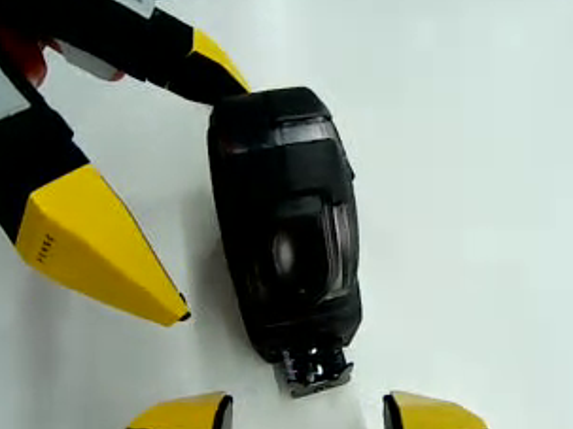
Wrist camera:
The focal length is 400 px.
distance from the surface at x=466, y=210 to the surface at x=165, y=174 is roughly 17 cm
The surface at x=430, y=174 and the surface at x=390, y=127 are 5 cm apart.
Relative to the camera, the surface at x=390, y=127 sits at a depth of 25 cm.
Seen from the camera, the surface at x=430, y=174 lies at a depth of 22 cm.
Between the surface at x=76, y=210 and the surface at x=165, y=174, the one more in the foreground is the surface at x=76, y=210.
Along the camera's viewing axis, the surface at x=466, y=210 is 20 cm out.
